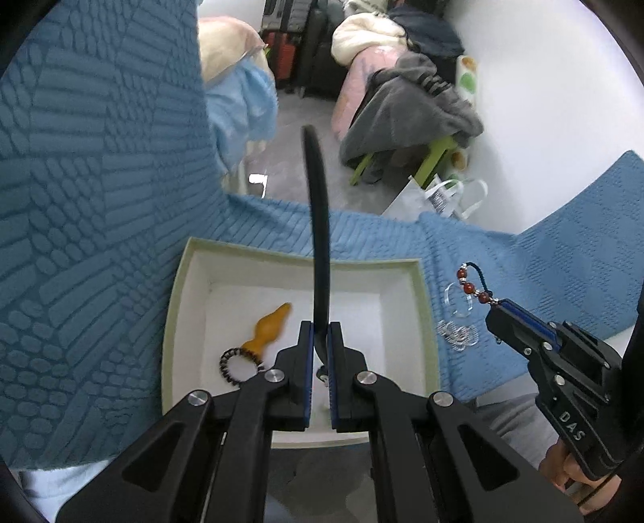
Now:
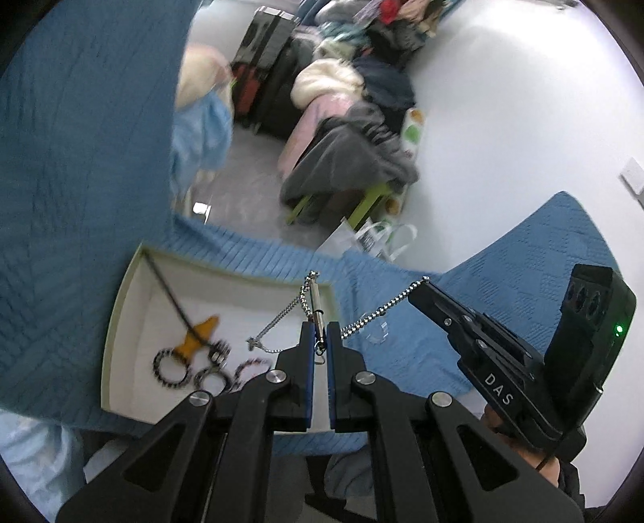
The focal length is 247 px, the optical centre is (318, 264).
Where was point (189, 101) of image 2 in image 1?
[220, 71]
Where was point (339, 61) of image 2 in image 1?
[374, 14]
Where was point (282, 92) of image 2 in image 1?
[321, 52]
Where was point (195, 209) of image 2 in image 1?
[252, 180]
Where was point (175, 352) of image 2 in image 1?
[244, 350]
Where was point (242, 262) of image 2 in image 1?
[310, 238]
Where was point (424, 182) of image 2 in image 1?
[488, 134]
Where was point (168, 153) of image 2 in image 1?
[206, 131]
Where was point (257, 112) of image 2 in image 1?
[299, 76]
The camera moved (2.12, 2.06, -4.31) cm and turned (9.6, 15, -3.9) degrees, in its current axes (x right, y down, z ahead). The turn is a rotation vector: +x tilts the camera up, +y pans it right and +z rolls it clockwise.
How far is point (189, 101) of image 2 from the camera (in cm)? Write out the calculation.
Match in image 1: (220, 71)
Lens distortion: too large to triangulate
Depth ≈ 31.8 cm
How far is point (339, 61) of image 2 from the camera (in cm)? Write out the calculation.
Match in image 1: (374, 14)
Lens distortion: too large to triangulate
Depth ≈ 97.0 cm
